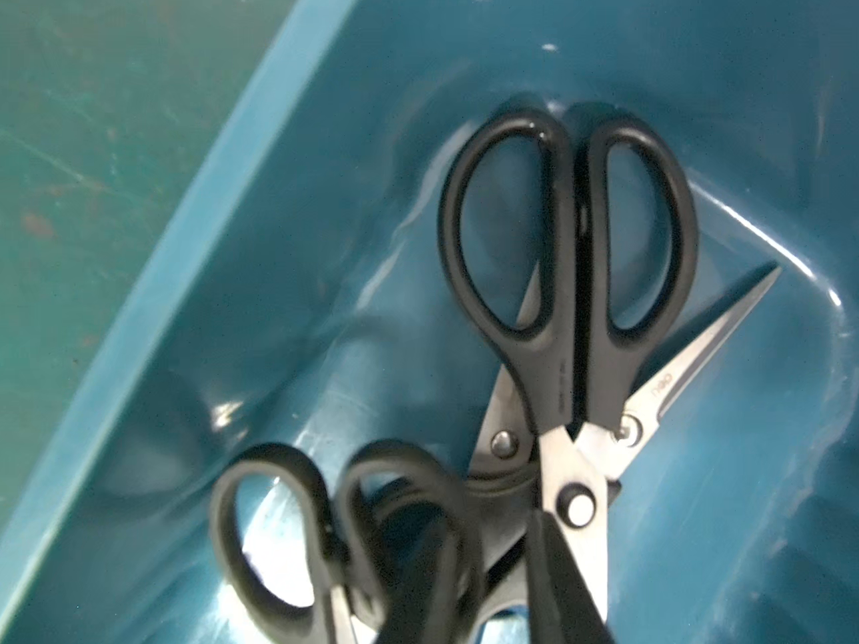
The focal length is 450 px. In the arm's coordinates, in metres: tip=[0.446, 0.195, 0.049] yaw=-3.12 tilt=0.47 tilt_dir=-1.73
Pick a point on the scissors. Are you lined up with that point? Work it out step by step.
Scissors: at (354, 573)
Where the gripper would land: (477, 547)
Error right in the picture ≈ -0.026 m
Error up in the picture ≈ -0.002 m
Picture right, in the arm's axes = (cos(yaw), sin(yaw)) = (cos(-3.12), sin(-3.12)) = (-1.000, -0.022)
Picture up, in the arm's axes = (-sin(yaw), cos(yaw)) = (0.022, -1.000)
Move = error right * picture right + error up * picture up = -0.026 * (-1.000, -0.022) + (-0.002) * (0.022, -1.000) = (0.026, 0.003) m
New position = tip + move = (0.446, 0.195) + (0.026, 0.003) = (0.472, 0.198) m
Length of the move = sqrt(0.026^2 + 0.003^2) = 0.026 m
Lined up (within 0.02 m)? 0.026 >= 0.02, so no
